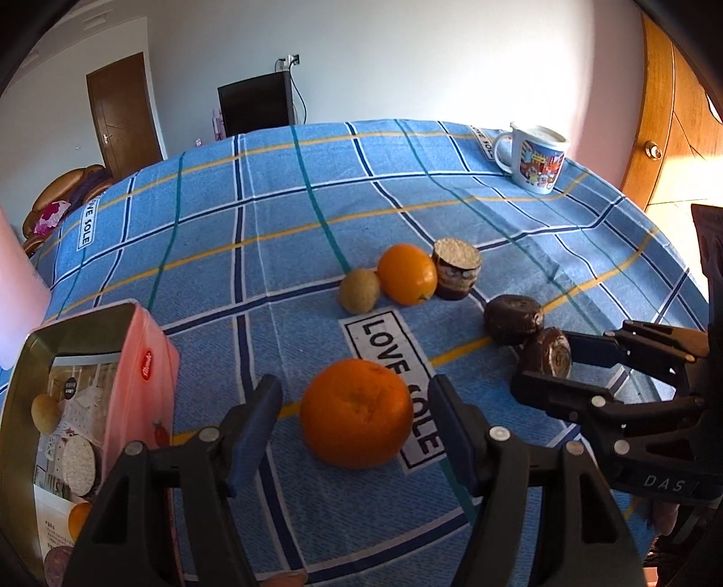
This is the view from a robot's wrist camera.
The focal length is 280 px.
Is it the point at <489, 107> or the point at <570, 391> that's closer to the camera?
(1) the point at <489, 107>
(2) the point at <570, 391>
-> (2)
Tell which is farther away: the point at <514, 98> or the point at <496, 337>.
(1) the point at <496, 337>
(2) the point at <514, 98>
-> (2)
Please verify whether the lens is less than 52 centimeters from the point at <507, 168>.
(1) Yes
(2) No
-> (1)
Quick one: depth of the point at <223, 474>?
(1) 9.9 centimeters
(2) 3.7 centimeters
(3) 6.0 centimeters
(4) 2.2 centimeters
-> (3)
What depth does the camera see the point at <337, 477> at?
(1) 3.1 centimeters
(2) 5.7 centimeters
(3) 19.0 centimeters
(4) 10.4 centimeters
-> (4)
